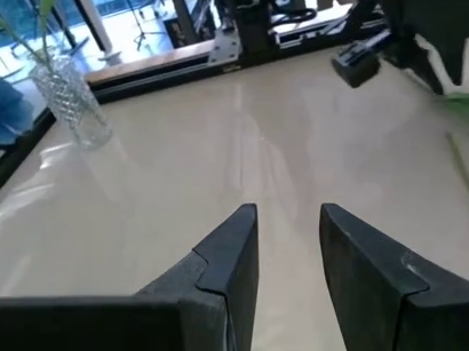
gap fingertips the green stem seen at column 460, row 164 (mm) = 256
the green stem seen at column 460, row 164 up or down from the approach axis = down
